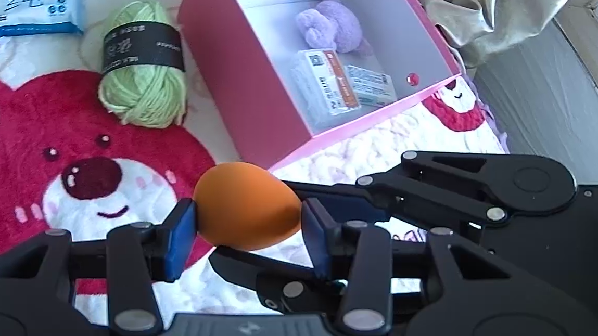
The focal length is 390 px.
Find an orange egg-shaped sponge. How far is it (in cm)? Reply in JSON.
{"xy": [247, 210], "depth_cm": 14.3}
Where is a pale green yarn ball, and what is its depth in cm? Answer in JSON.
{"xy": [145, 95], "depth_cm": 31.3}
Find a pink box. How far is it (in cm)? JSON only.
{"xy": [256, 57], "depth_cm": 31.9}
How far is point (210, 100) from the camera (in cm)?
40.1
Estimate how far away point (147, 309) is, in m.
0.06
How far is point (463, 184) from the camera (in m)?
0.14
